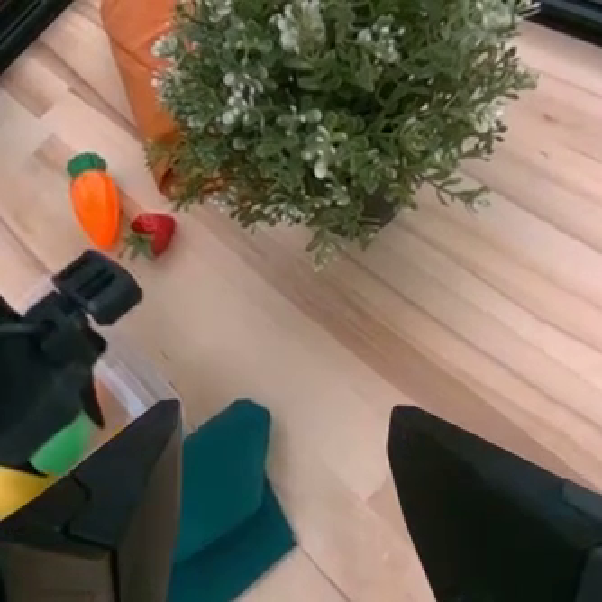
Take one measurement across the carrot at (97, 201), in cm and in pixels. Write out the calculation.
True size ≈ 3.8 cm
Edge pixels: (73, 206), (119, 197)
Size in pixels = sqrt((119 - 73)^2 + (206 - 197)^2) = 47 px
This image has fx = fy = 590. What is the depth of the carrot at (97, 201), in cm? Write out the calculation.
Depth = focal length * true size / size in pixels = 590 * 3.8 / 47 = 47.7 cm
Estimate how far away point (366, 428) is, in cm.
36.7
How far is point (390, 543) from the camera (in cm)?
33.8
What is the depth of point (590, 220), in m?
0.365
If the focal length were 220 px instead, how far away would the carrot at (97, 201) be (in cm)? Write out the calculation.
Depth = focal length * true size / size in pixels = 220 * 3.8 / 47 = 17.8 cm
